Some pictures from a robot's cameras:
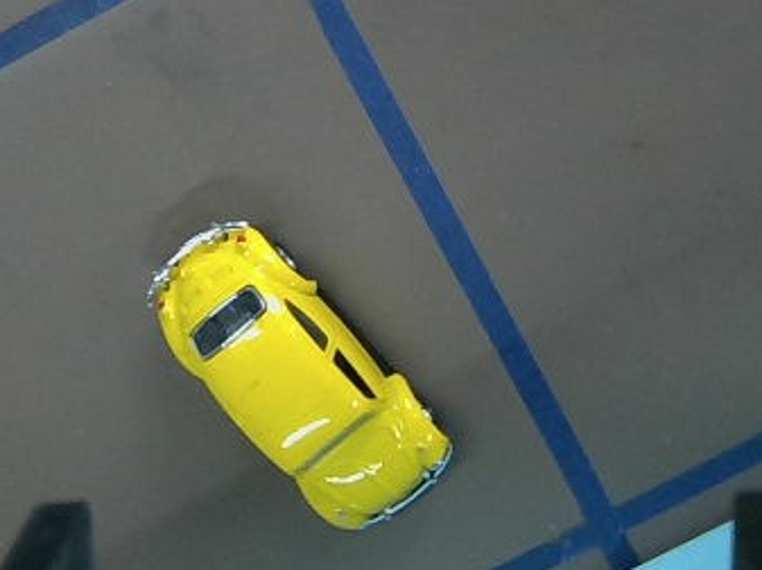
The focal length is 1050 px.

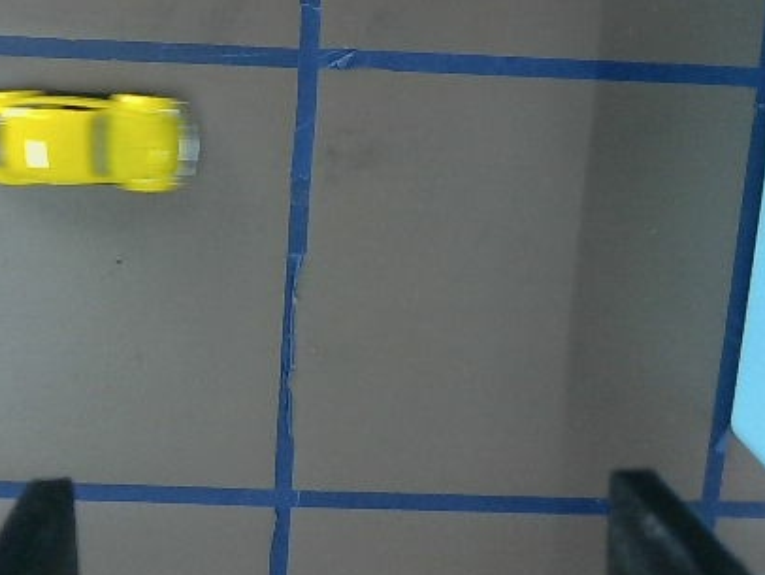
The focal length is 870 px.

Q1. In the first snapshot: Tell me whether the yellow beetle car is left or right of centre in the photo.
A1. Left.

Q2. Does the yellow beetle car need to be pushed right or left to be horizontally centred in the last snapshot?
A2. Right.

